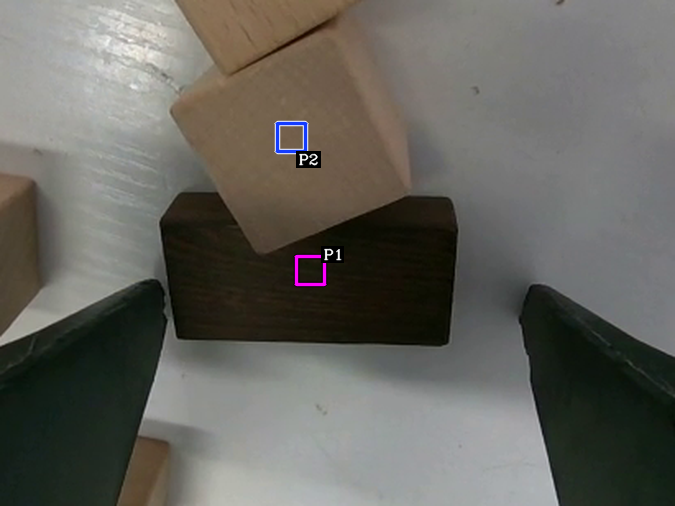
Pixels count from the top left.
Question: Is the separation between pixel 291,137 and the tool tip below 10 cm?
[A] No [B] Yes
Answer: B

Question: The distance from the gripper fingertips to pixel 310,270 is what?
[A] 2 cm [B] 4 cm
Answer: A

